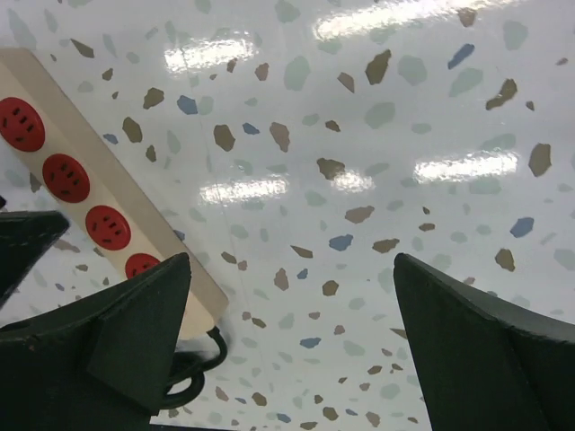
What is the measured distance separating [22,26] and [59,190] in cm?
11.4

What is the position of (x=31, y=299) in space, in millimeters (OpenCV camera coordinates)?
(-269, 80, 357)

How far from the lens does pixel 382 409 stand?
32.5 cm

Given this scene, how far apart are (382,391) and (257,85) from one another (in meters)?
0.28

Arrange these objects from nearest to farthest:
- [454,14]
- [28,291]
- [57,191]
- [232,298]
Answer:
[454,14] < [57,191] < [232,298] < [28,291]

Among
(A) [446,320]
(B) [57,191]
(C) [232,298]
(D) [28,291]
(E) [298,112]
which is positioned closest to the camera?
(A) [446,320]

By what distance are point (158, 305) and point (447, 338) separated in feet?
0.29

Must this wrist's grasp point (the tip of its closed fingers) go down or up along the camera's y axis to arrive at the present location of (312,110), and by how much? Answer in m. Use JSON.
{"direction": "up", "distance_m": 0.089}

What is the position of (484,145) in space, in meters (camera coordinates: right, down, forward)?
(0.117, -0.047, 0.216)

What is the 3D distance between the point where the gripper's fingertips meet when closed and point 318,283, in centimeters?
13.7

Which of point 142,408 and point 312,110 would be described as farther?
point 312,110

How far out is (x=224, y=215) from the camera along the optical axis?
0.894 feet

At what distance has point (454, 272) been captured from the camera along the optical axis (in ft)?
0.84

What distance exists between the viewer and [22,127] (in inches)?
9.42

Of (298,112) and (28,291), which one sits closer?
(298,112)

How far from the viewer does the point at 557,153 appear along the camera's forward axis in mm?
211

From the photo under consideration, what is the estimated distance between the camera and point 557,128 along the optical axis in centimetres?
20.5

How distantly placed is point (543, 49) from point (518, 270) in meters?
0.14

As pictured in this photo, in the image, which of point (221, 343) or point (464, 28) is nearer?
point (464, 28)

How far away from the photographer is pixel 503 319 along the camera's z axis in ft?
0.26

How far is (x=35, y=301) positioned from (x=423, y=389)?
1.283ft

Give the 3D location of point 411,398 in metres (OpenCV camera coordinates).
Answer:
(0.103, 0.158, 0.312)

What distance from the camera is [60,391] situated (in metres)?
0.07

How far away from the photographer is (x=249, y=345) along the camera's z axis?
12.72 inches

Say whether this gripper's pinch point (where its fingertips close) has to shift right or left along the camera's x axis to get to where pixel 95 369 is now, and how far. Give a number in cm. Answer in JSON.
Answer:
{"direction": "left", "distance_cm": 4.4}

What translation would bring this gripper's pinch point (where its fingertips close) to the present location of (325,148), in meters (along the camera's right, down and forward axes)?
(0.022, -0.066, 0.087)

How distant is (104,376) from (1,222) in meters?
0.15
